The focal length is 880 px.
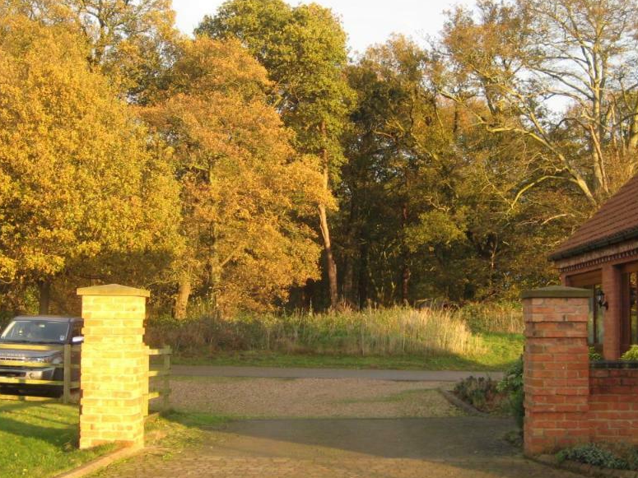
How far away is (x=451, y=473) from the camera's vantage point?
9.66 m

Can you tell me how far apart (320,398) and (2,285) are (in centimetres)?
2087

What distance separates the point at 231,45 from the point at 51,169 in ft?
42.7

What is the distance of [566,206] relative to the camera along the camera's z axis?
39.6m

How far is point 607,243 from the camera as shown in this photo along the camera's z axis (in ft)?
60.8

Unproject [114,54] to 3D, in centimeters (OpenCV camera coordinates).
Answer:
(-954, -862, 4045)

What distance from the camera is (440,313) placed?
3181 centimetres

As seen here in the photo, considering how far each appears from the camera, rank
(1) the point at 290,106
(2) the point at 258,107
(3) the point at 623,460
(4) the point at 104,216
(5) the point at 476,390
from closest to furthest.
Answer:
(3) the point at 623,460
(5) the point at 476,390
(4) the point at 104,216
(2) the point at 258,107
(1) the point at 290,106

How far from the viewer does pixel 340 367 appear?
2661cm

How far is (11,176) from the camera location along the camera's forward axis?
1077 inches

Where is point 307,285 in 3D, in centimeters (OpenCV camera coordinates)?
(-75, 293, 5575)

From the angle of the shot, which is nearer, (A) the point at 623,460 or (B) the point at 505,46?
(A) the point at 623,460

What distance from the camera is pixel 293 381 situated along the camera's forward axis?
2240 centimetres

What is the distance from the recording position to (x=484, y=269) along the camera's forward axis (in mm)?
46350

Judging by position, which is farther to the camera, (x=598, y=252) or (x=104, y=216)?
(x=104, y=216)

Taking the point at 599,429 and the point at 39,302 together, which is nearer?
the point at 599,429

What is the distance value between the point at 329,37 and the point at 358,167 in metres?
10.3

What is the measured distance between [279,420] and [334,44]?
32843 millimetres

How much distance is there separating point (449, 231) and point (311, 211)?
759cm

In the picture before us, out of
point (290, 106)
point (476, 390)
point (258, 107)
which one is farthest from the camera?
point (290, 106)

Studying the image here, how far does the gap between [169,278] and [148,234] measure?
22.3ft

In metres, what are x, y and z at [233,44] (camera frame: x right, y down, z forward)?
(-3.69, -8.35, 37.57)

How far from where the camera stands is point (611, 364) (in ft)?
34.8
